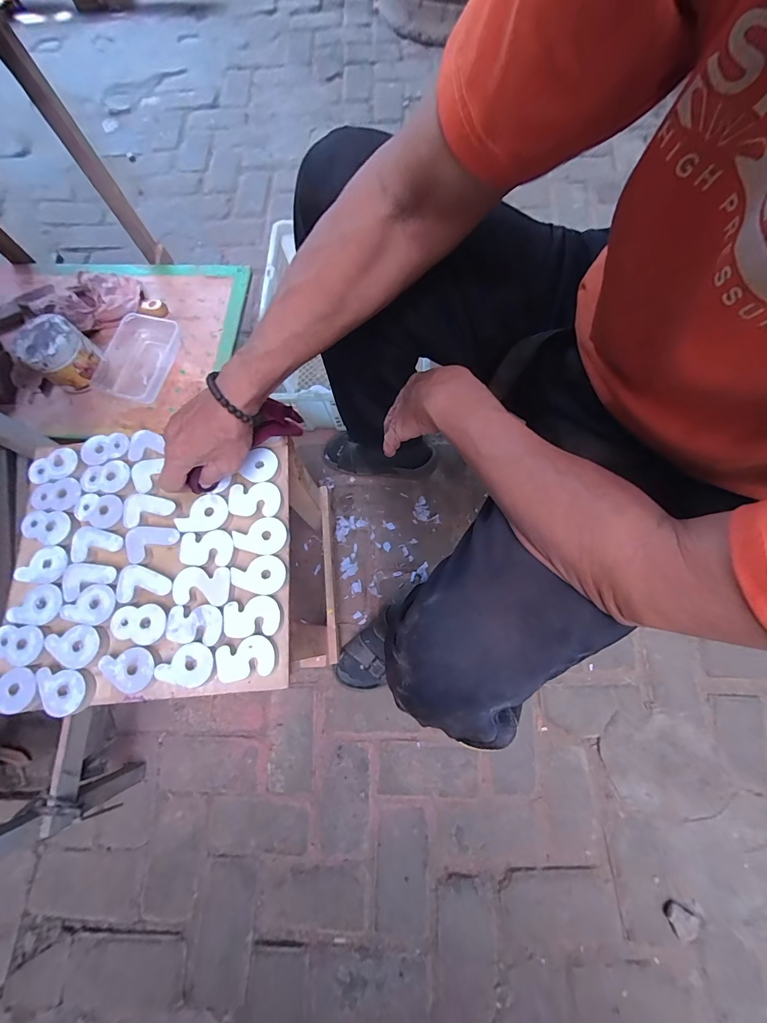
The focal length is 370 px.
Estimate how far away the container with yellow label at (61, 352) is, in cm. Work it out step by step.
Edges: (18, 329), (93, 377)
True size ≈ 15.9 cm
Apparent size = √((93 - 18)² + (377 - 329)²) = 89 px
Depth = focal length × true size / apparent size = 370 × 15.9 / 89 = 66.1 cm
